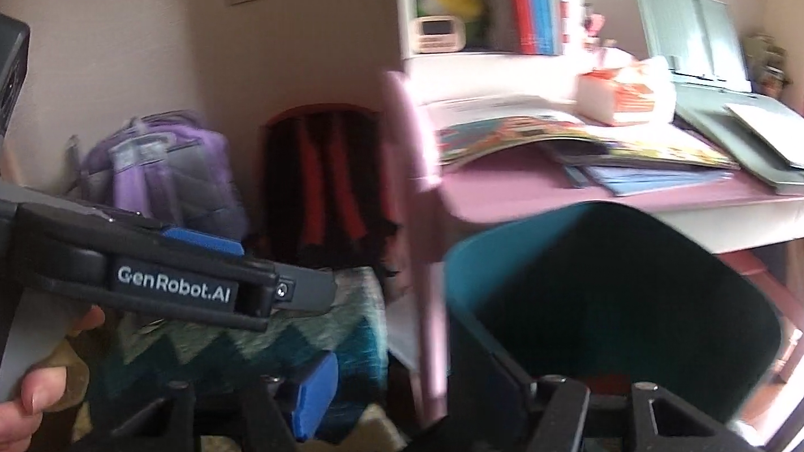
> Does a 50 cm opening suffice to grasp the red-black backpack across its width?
yes
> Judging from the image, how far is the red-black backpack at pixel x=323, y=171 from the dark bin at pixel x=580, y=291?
59.0 cm
